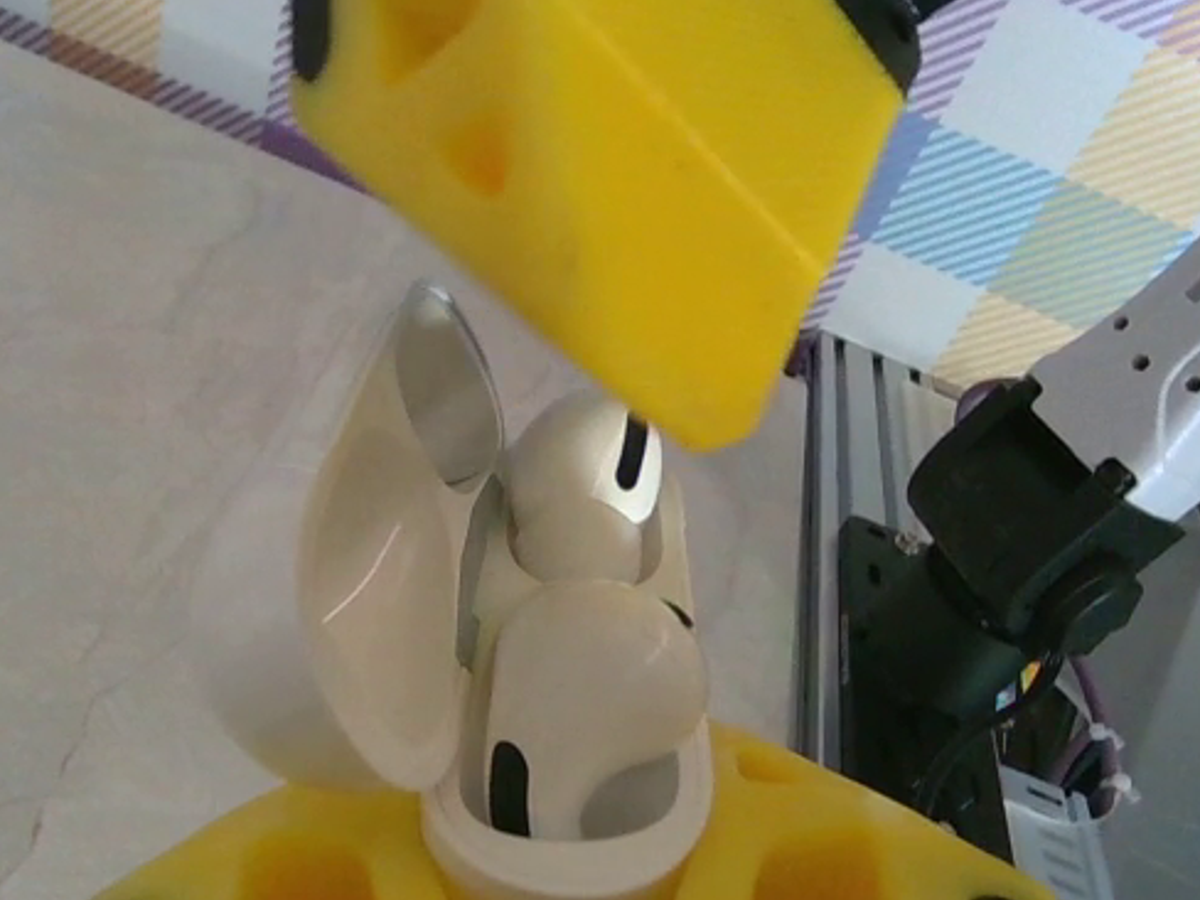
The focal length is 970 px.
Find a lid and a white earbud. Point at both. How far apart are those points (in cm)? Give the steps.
Lid: at (330, 598), depth ≈ 6.1 cm
White earbud: at (598, 667), depth ≈ 6.9 cm
Gap across the image ≈ 1.8 cm
Depth gap = 6.9 - 6.1 = 0.8 cm
Total distance = sqrt(gap across the image^2 + depth gap^2) = sqrt(1.8^2 + 0.8^2) = 2.0 cm
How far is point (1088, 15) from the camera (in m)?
0.563
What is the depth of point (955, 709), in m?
0.417
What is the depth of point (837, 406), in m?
0.630
